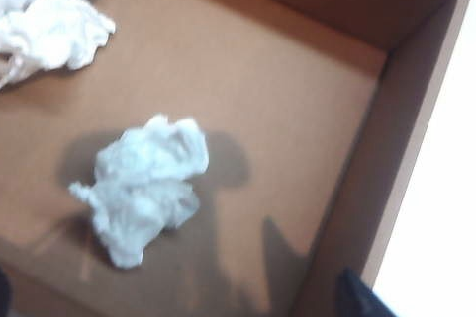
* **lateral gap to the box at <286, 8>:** 4.5 cm right
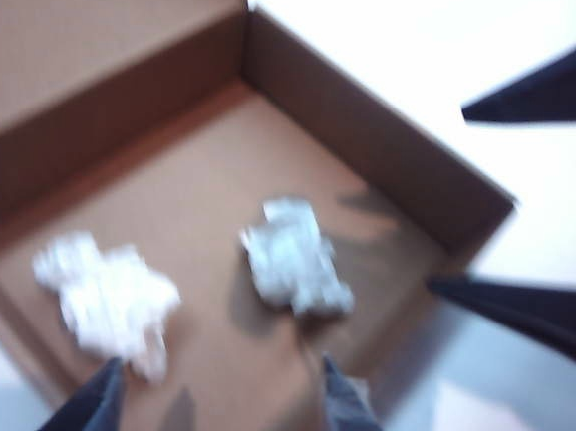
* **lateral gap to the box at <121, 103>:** 6.9 cm left
